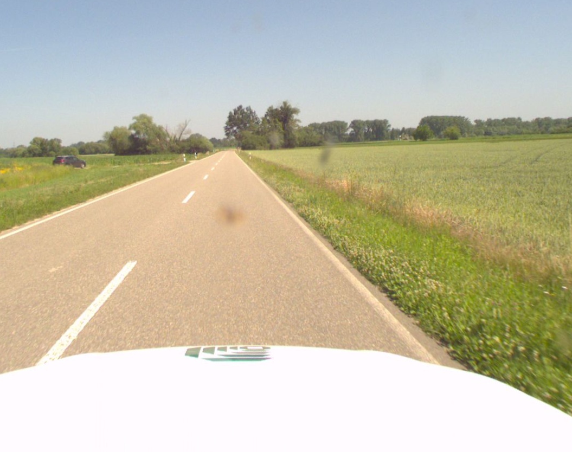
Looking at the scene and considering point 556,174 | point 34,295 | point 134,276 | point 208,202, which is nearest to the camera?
point 34,295

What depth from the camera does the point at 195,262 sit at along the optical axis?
23.6 ft

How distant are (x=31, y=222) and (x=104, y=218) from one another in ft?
5.28

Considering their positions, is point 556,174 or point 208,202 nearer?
point 208,202

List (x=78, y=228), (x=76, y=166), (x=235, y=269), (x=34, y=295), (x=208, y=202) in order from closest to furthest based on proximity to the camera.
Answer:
(x=34, y=295) → (x=235, y=269) → (x=78, y=228) → (x=208, y=202) → (x=76, y=166)

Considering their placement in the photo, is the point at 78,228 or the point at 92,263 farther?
the point at 78,228

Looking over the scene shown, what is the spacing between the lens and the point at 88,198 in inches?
634

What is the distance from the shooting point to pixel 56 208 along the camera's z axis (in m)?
13.4

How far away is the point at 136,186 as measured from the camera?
21.5 meters

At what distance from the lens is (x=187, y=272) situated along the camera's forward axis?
654 centimetres

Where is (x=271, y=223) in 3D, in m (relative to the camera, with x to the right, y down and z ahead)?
(-0.36, -0.08, 10.82)

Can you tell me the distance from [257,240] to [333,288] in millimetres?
3028

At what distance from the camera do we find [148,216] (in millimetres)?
11862

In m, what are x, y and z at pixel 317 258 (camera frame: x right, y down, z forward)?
(0.38, 0.42, 7.50)

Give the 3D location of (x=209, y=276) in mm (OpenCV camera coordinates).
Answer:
(-968, 595, 6460)

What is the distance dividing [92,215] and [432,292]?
359 inches

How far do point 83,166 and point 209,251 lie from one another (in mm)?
58539

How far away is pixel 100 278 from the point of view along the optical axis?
6.20 m

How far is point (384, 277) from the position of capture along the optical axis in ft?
20.2

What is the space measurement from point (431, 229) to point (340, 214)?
1.86 metres

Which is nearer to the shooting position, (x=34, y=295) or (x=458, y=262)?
(x=34, y=295)

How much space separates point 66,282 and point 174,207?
7.79 meters

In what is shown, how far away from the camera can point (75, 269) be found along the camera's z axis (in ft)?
22.0
